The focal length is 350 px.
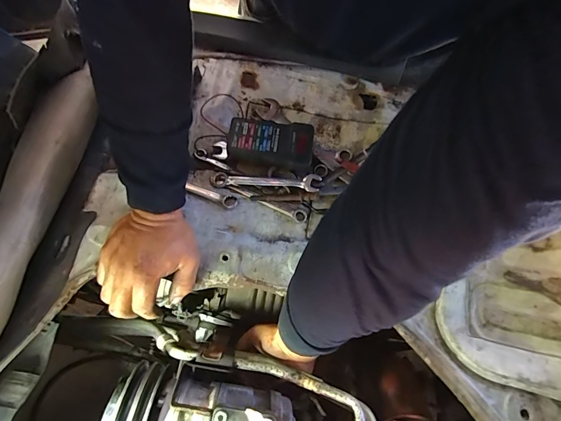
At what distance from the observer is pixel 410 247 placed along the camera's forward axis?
0.658 ft

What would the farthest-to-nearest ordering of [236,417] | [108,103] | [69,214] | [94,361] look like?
1. [94,361]
2. [69,214]
3. [236,417]
4. [108,103]

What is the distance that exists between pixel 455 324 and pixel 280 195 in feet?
0.891

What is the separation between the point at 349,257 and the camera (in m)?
0.242

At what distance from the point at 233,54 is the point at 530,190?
49.4 cm

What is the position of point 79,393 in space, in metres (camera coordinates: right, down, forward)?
(-0.425, 0.386, 0.747)

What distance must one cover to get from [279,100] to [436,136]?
403 mm

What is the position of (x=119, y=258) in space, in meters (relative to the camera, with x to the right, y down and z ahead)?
(-0.180, 0.054, 0.395)

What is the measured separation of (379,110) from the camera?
1.795ft

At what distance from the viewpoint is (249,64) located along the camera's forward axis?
0.551 meters

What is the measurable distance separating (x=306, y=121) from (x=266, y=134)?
79 millimetres

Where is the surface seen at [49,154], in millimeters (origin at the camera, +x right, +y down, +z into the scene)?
(-272, -66, 417)

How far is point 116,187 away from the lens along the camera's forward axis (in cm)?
48.2

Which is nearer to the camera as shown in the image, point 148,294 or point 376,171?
point 376,171

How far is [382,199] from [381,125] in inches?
14.37

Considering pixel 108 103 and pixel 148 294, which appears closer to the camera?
pixel 108 103

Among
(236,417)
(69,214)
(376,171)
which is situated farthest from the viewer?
(69,214)

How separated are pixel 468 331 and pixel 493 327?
0.103 feet

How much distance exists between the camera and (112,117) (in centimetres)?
33.1

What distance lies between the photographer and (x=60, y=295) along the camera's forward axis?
0.415m

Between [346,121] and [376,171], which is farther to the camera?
[346,121]

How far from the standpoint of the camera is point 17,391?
405 millimetres

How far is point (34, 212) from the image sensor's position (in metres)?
0.396
